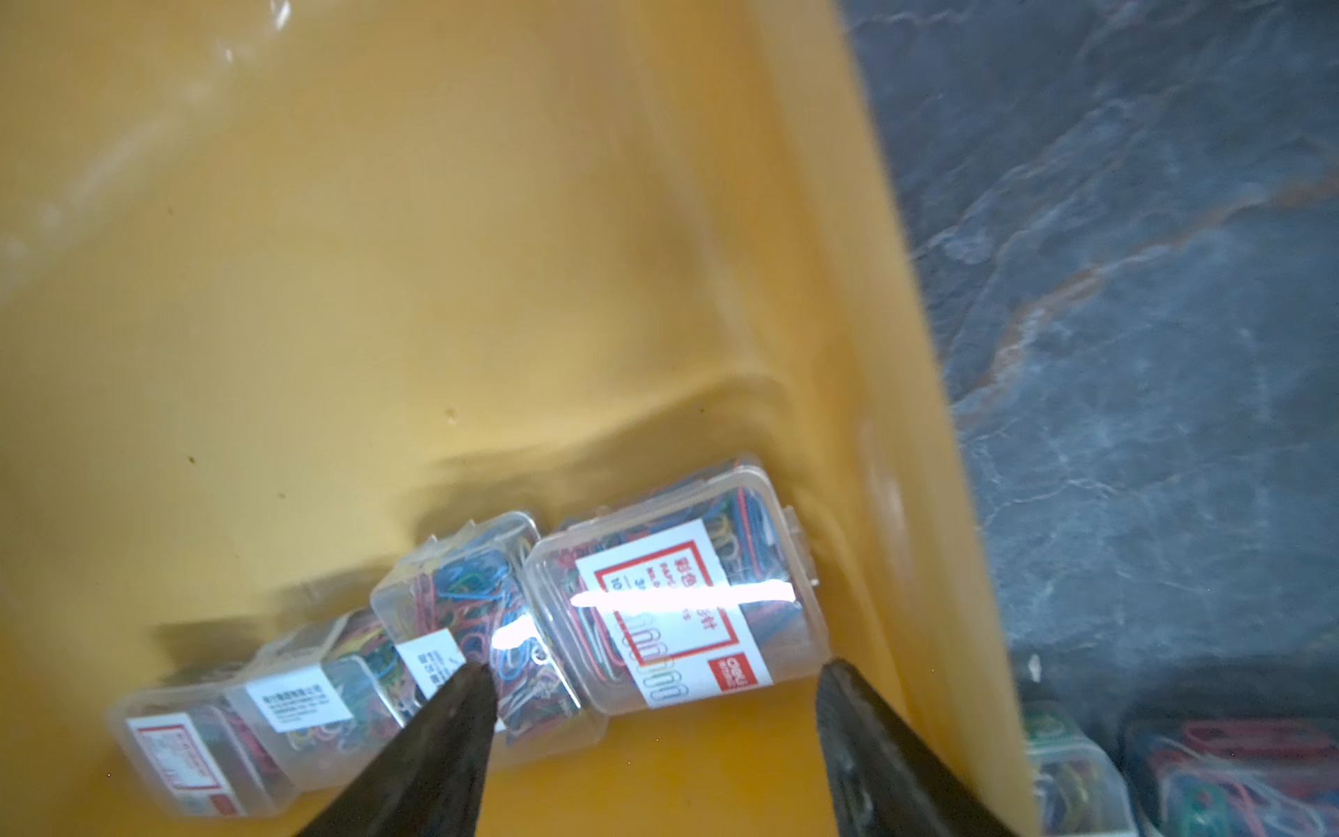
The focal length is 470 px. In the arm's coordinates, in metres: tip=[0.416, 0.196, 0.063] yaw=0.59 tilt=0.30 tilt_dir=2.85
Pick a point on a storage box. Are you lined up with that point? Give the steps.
Storage box: pixel (508, 289)
Where the gripper would land: (676, 613)
Offset right in the picture: about -0.051 m
Offset up in the picture: about 0.074 m
Picture right, in the arm's axes = (cos(yaw), sin(yaw)) = (cos(0.59), sin(0.59)) = (0.831, 0.556)
Picture up, in the arm's axes = (-sin(yaw), cos(yaw)) = (-0.556, 0.831)
Move = offset right * picture right + offset up * picture up = -0.051 * (0.831, 0.556) + 0.074 * (-0.556, 0.831) = (-0.084, 0.033) m
Goal = tip + move = (0.416, 0.196) + (-0.084, 0.033) = (0.332, 0.229) m
Length of the move = sqrt((-0.084)^2 + 0.033^2) = 0.090 m
Lined up (within 0.02 m)? 0.090 >= 0.02, so no
